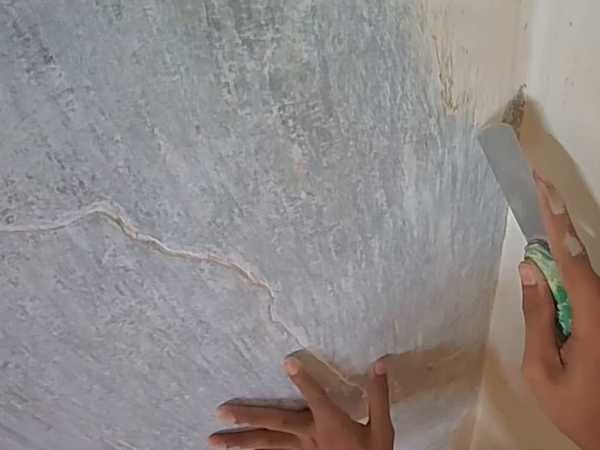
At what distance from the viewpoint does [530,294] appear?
24.4 cm

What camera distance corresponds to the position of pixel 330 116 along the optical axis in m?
0.21

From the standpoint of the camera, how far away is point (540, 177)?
0.738ft

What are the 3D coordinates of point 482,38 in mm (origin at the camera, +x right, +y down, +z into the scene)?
(88, -101, 214)

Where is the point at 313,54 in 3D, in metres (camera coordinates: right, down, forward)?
(0.002, -0.071, 0.185)

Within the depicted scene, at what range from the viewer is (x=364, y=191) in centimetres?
25.1

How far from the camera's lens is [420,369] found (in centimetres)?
45.6

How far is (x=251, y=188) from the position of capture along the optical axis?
21.3 cm

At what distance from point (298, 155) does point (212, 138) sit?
0.04m

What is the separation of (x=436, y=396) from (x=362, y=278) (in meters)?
0.34

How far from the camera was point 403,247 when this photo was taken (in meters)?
0.30

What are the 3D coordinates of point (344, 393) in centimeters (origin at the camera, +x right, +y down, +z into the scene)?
(3.6, 15.0, 39.4)

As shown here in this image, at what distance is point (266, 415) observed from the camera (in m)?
0.33

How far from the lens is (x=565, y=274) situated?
8.46 inches
